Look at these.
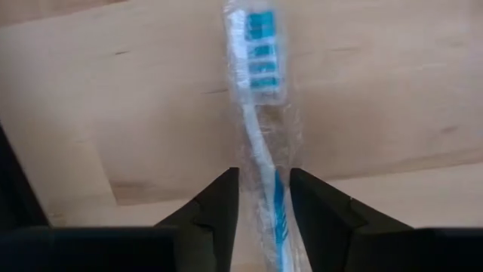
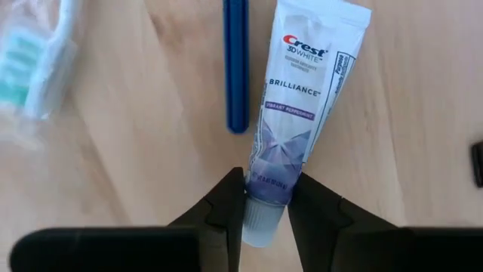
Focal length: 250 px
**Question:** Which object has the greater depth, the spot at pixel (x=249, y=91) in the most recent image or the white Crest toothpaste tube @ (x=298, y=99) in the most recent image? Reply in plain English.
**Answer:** The spot at pixel (x=249, y=91) in the most recent image, by depth.

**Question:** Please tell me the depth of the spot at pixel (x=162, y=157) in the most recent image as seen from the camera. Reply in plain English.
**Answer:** I'd estimate 0.115 m.

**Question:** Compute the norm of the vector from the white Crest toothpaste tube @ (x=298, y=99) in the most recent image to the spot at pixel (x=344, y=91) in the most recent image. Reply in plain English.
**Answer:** approx 0.044 m

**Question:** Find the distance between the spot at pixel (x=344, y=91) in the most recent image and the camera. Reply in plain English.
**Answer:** Its depth is about 0.113 m.

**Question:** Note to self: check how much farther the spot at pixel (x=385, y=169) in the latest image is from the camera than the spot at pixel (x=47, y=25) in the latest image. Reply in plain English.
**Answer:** Close to 0.028 m.

